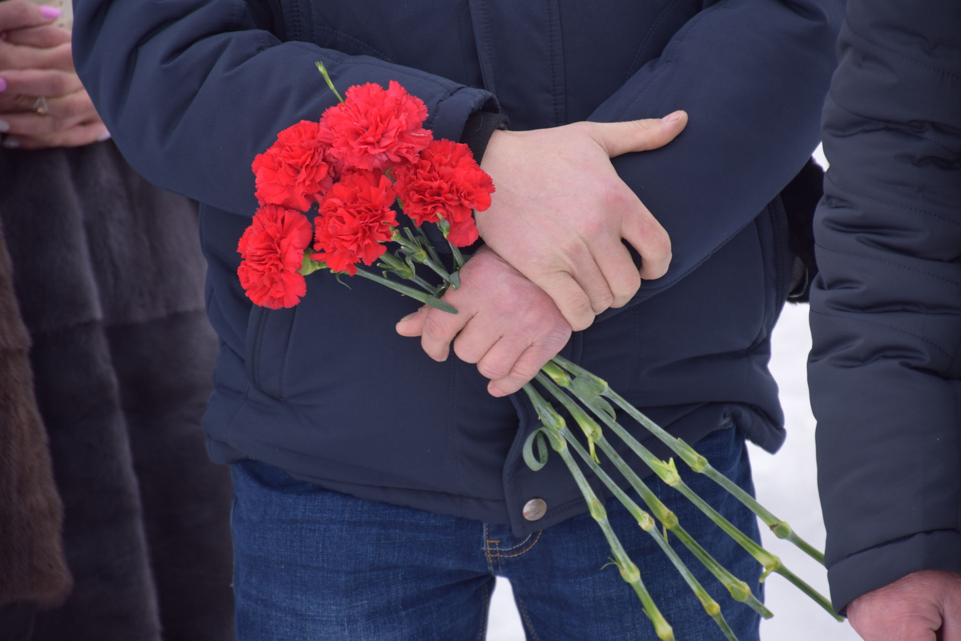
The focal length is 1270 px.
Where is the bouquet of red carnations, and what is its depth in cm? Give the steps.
Pixel: (360, 199)
Edge pixels: (237, 249), (470, 153)
Span in pixels = sqrt((470 - 237)**2 + (249 - 153)**2) = 252 px
Physical span ~ 17.3 cm
Distance = focal length * physical span / span in pixels = 1270 * 17.3 / 252 = 87.2 cm
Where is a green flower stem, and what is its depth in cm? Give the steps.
Pixel: (691, 497)
Edge pixels: (561, 364), (841, 618)
Span in pixels = sqrt((841 - 561)**2 + (618 - 364)**2) = 378 px
Physical span ~ 28.2 cm
Distance = focal length * physical span / span in pixels = 1270 * 28.2 / 378 = 94.7 cm
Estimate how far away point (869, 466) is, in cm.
90.6
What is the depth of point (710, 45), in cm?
101.0
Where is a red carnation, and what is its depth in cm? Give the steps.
Pixel: (376, 127)
Edge pixels: (324, 132), (423, 122)
Span in pixels = sqrt((423 - 324)**2 + (132 - 122)**2) = 100 px
Physical span ~ 6.8 cm
Distance = focal length * physical span / span in pixels = 1270 * 6.8 / 100 = 86.4 cm
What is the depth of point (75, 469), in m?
1.385
